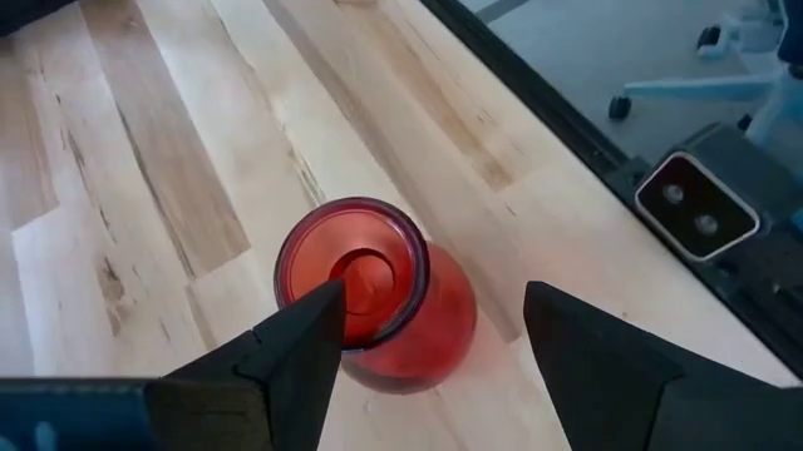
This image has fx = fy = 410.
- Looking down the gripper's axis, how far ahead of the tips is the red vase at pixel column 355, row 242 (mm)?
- 13 mm
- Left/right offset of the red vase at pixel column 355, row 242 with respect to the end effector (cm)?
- 2.4 cm to the left
